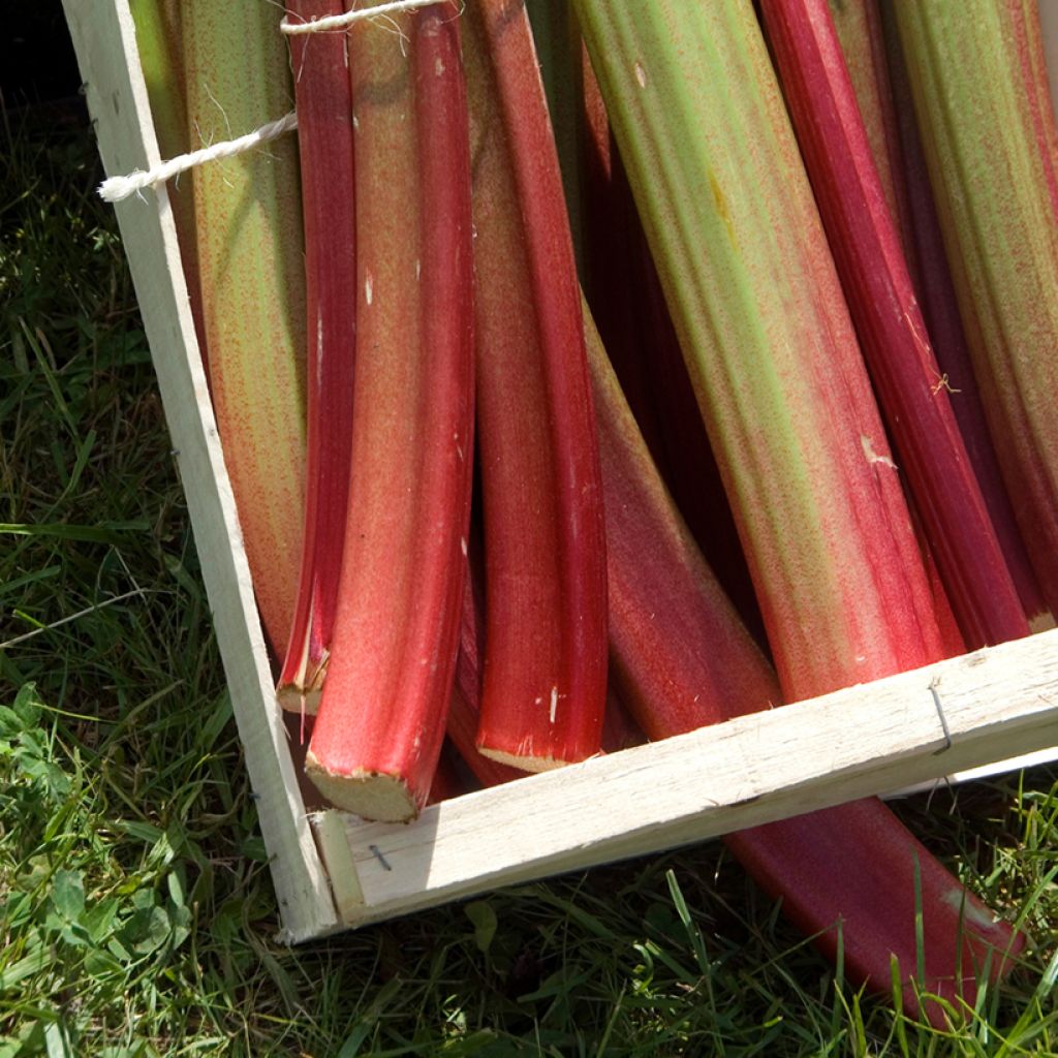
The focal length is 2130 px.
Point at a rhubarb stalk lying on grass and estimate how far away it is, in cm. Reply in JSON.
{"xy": [737, 678], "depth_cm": 63.8}
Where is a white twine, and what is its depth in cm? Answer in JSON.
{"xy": [194, 159], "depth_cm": 60.2}
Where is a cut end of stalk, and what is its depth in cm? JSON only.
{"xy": [364, 792], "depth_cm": 55.1}
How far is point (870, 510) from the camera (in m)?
0.62
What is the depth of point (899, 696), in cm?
56.5
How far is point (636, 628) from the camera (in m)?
0.63
